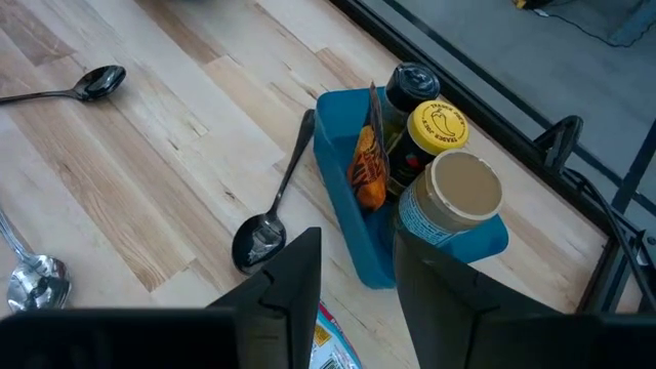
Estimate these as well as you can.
Which side of the yellow-lidded jar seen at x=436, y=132 do I nudge, right or left, so it ends up farther from the middle of the image?
A. left B. right
A. left
If I pad the canvas so the yellow-lidded jar ends up centred, which side needs no padding, left or right?
A. left B. right
A. left
